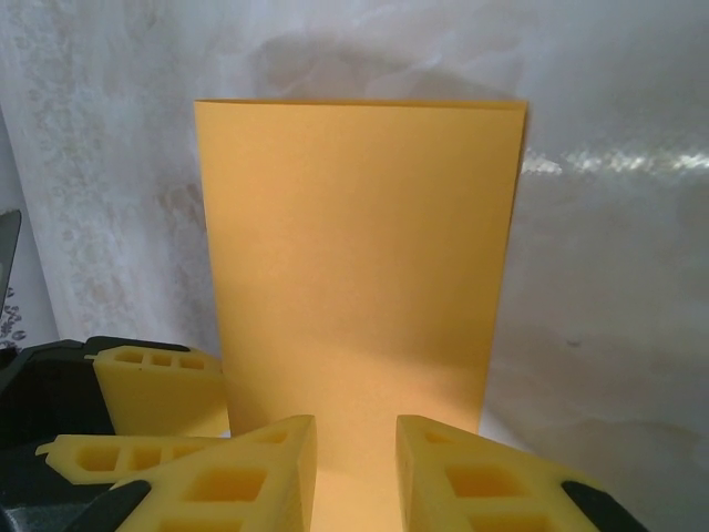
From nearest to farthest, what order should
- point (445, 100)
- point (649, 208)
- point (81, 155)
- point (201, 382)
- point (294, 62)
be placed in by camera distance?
point (649, 208) < point (445, 100) < point (294, 62) < point (201, 382) < point (81, 155)

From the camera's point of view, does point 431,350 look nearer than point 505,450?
No

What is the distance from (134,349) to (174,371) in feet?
0.070

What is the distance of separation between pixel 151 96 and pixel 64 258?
307 millimetres

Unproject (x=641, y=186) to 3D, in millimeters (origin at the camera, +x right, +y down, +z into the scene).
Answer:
(44, -13, 65)

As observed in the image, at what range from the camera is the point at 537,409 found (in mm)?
86

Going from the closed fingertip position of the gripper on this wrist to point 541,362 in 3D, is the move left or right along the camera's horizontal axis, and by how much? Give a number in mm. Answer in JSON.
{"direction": "right", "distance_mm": 35}

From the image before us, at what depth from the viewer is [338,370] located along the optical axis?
0.373ft

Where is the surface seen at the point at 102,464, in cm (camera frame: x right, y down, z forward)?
(-6.7, 5.1, 11.4)

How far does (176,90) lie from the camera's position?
0.169 metres

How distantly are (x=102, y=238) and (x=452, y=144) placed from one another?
0.289m

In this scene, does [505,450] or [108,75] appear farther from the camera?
[108,75]

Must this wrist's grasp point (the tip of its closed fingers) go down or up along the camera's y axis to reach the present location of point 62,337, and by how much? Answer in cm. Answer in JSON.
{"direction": "down", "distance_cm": 4.9}

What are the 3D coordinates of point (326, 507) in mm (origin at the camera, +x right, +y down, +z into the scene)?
(-9, 75, 137)

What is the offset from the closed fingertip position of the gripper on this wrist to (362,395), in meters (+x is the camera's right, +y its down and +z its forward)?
(0.001, -0.003, 0.020)

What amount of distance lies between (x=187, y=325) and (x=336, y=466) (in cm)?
12.0

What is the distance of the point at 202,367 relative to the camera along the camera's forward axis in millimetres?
172

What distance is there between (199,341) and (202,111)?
125 millimetres

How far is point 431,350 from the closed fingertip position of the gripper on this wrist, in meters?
0.025

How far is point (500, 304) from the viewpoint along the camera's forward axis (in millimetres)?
87

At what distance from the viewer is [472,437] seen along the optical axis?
7.8 centimetres

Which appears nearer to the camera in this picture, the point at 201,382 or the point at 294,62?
the point at 294,62

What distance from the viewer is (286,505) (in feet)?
0.201

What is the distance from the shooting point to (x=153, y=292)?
243 mm

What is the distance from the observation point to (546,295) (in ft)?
0.262

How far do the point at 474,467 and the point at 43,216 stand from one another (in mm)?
526

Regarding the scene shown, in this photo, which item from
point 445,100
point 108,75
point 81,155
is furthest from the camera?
point 81,155
